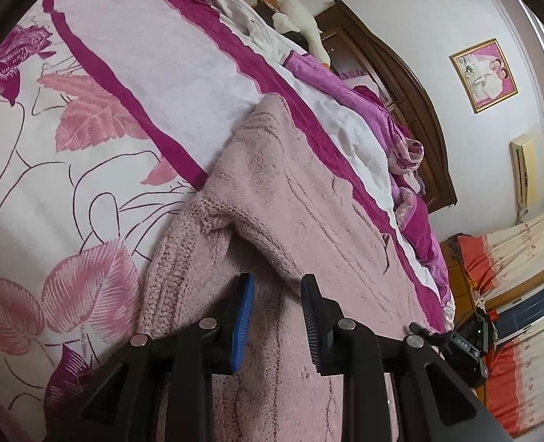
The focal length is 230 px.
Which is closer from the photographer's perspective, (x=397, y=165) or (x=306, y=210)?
(x=306, y=210)

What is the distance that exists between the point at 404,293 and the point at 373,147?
0.365 meters

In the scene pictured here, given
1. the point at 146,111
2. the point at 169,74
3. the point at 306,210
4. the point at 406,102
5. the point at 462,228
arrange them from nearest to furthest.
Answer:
1. the point at 146,111
2. the point at 169,74
3. the point at 306,210
4. the point at 406,102
5. the point at 462,228

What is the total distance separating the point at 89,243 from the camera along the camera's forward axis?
0.067 meters

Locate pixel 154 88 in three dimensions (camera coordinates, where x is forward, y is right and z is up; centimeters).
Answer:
(12.1, -8.0, 8.9)

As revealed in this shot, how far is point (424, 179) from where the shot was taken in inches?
66.48

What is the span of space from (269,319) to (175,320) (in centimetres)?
5.2

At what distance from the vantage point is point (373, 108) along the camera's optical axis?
0.537 metres

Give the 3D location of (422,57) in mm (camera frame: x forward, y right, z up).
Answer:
(1176, 1192, 1317)

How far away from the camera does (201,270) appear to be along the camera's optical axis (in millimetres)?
102

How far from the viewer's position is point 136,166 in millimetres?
96

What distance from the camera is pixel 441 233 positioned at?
2032 millimetres

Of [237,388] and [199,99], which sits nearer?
[237,388]

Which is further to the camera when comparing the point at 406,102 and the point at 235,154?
the point at 406,102

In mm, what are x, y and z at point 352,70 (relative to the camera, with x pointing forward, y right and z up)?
(1356, 590, 1121)

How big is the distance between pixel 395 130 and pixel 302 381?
704 millimetres

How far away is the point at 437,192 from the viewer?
1747mm

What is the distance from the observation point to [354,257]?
9.71 inches

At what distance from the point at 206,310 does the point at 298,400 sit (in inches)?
2.80

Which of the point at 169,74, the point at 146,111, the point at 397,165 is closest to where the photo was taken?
the point at 146,111

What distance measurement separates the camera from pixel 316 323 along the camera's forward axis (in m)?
0.081

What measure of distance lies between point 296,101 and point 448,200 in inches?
86.59

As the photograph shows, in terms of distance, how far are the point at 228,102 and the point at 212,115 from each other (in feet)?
0.125
